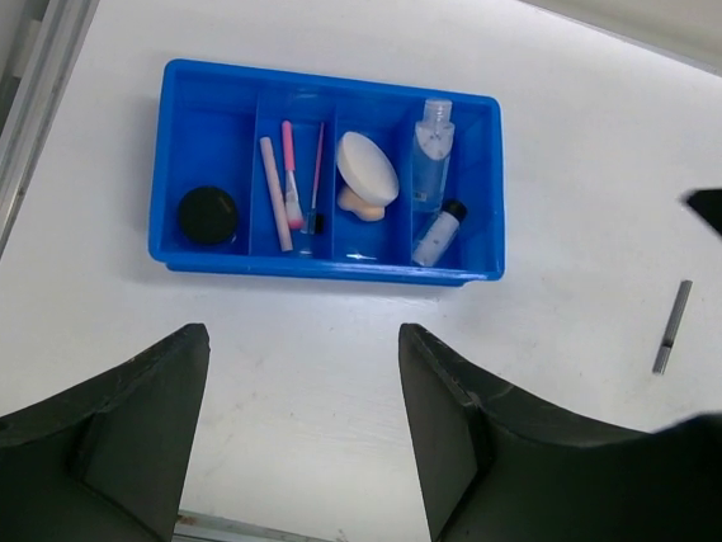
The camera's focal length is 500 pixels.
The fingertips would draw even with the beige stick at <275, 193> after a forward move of 33.5 cm.
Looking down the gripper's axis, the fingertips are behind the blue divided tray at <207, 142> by 38.2 cm.
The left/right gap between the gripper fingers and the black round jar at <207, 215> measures 10.8 cm left.
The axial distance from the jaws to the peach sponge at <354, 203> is 31.8 cm.
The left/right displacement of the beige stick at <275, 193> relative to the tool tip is 4.1 cm left.
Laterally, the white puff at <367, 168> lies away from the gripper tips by 5.8 cm right.
